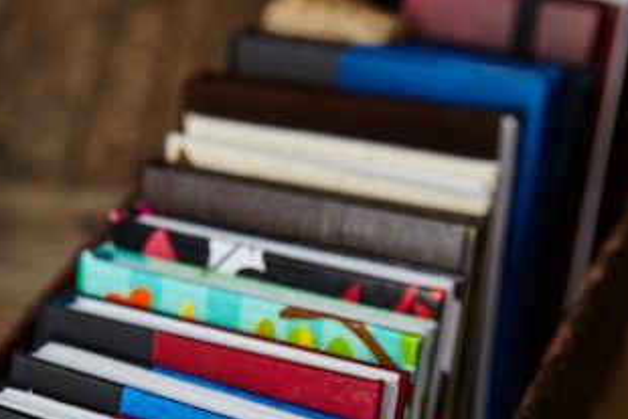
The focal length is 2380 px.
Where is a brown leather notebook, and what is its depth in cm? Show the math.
Position in the image: (308, 215)
Edges: (142, 183), (471, 247)
Span in pixels = sqrt((471 - 142)**2 + (247 - 183)**2) = 335 px
Actual span ~ 10.7 cm
Depth = focal length * actual span / span in pixels = 2380 * 10.7 / 335 = 76.0 cm
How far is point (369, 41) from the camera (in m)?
0.868
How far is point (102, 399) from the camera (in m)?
0.702
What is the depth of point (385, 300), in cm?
72.9
